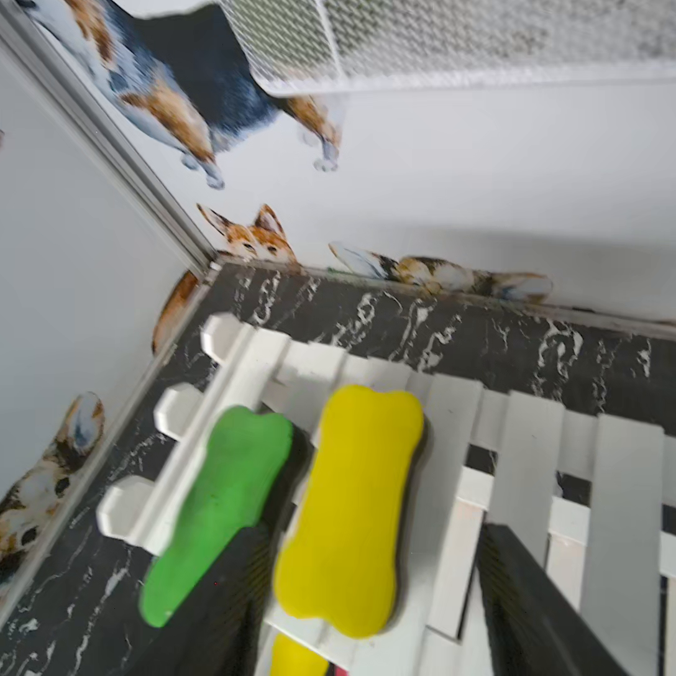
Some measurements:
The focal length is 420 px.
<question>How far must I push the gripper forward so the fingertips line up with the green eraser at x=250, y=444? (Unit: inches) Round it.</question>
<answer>2 inches</answer>
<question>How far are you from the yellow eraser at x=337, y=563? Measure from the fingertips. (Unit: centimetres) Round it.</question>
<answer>5 centimetres</answer>
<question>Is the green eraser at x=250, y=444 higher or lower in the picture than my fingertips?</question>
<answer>higher</answer>
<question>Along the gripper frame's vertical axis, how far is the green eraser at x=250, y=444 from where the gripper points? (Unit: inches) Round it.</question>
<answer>down: 1 inch</answer>
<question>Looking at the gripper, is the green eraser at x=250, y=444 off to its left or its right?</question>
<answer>left</answer>
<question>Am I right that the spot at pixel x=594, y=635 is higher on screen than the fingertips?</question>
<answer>no</answer>
